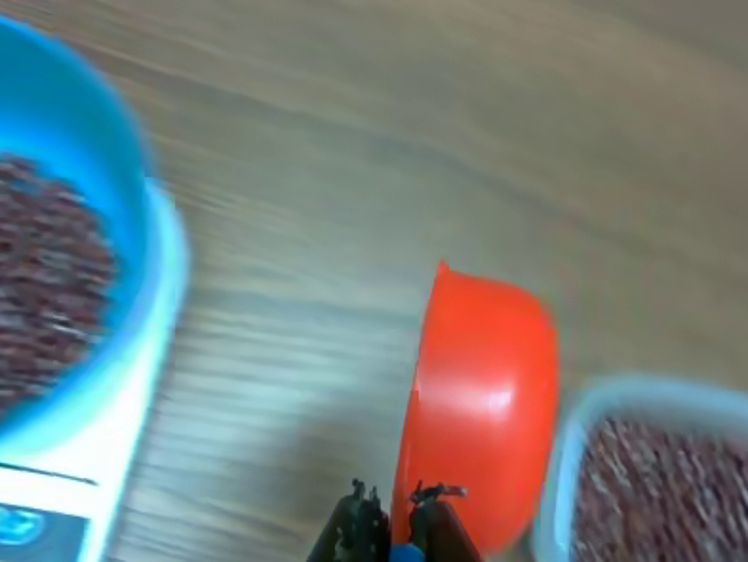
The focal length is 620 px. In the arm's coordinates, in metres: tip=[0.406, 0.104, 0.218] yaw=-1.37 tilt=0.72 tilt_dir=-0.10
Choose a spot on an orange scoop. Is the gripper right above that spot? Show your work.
Orange scoop: pixel (476, 412)
Where the gripper would land: (302, 483)
Error right in the picture ≈ 0.015 m
Error up in the picture ≈ 0.018 m
Picture right, in the arm's axes = (cos(yaw), sin(yaw)) = (cos(-1.37), sin(-1.37)) = (0.199, -0.980)
Picture up, in the arm's axes = (-sin(yaw), cos(yaw)) = (0.980, 0.199)
Move = error right * picture right + error up * picture up = 0.015 * (0.199, -0.980) + 0.018 * (0.980, 0.199) = (0.021, -0.011) m
New position = tip + move = (0.406, 0.104) + (0.021, -0.011) = (0.427, 0.093) m
Length of the move = sqrt(0.021^2 + (-0.011)^2) = 0.024 m
Lined up (within 0.02 m)? 0.024 >= 0.02, so no
